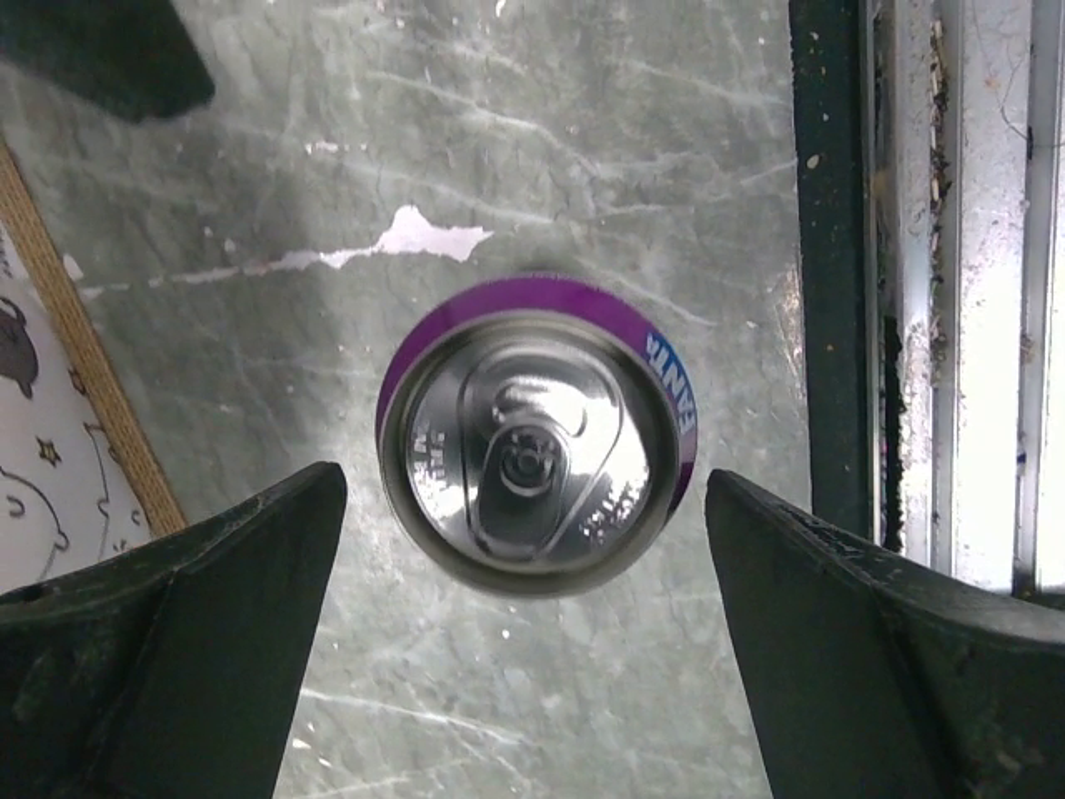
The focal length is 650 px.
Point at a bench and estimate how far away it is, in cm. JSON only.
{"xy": [549, 133], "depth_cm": 21.3}
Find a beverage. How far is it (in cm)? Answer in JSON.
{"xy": [533, 441], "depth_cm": 11.7}
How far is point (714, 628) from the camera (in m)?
0.246
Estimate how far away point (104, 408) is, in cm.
23.8
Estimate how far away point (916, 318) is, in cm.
21.9
